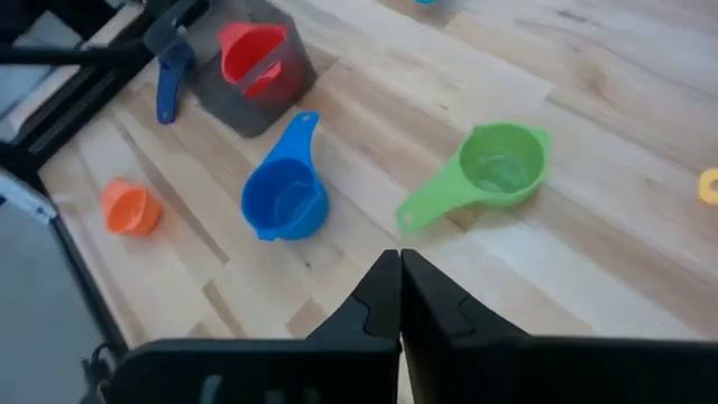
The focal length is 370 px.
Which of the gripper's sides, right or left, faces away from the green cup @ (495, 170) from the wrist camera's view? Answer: left
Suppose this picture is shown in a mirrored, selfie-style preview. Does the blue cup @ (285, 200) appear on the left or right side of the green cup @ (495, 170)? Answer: right
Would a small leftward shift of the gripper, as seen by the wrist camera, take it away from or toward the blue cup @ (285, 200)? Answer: toward
